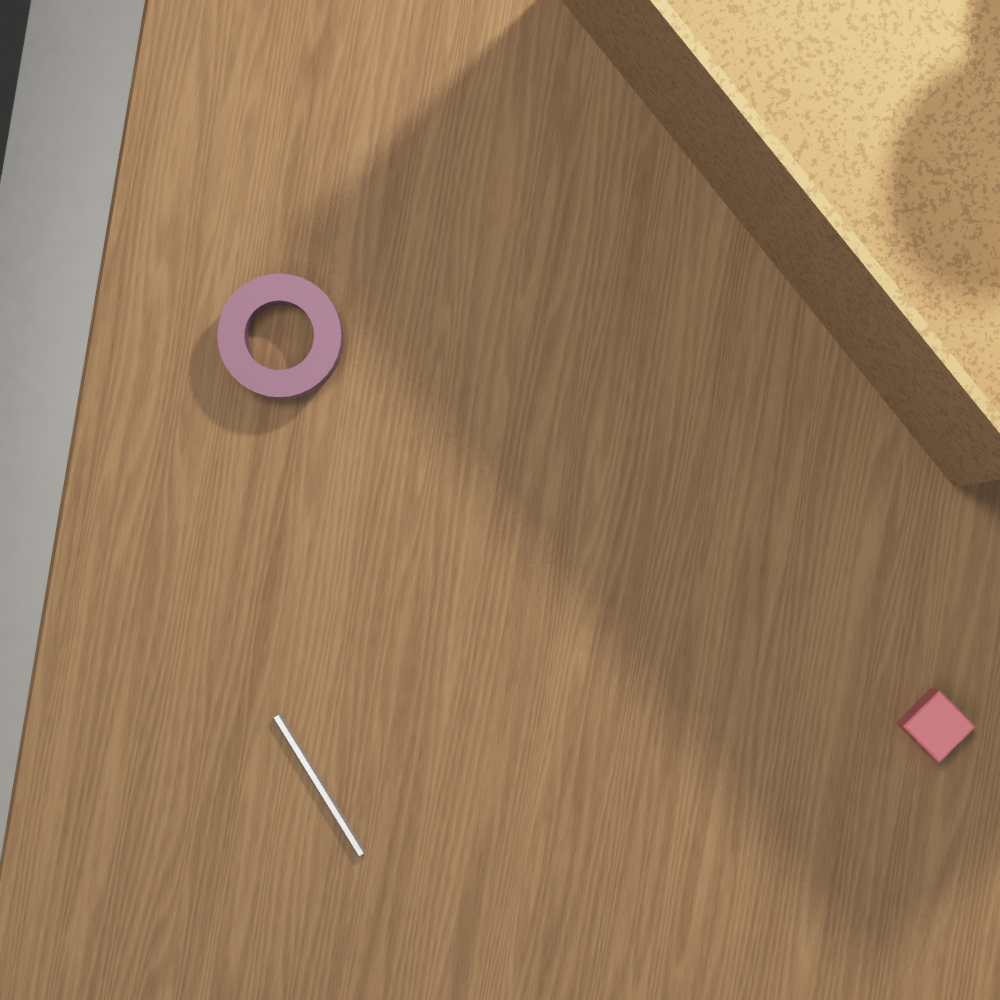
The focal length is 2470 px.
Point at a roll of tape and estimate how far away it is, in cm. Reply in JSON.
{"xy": [266, 298], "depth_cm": 113.1}
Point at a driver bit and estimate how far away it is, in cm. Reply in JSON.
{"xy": [319, 785], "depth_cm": 114.0}
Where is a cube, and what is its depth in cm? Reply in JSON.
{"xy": [935, 725], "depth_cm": 112.1}
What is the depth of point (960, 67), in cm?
114.9
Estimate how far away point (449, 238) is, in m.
1.150
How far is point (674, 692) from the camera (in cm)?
114.5
